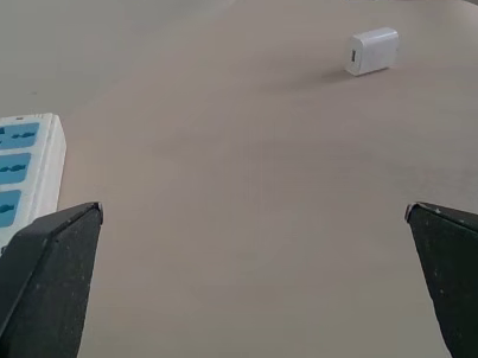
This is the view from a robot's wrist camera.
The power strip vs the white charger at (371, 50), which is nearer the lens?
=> power strip
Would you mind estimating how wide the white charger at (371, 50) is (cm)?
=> 5.4
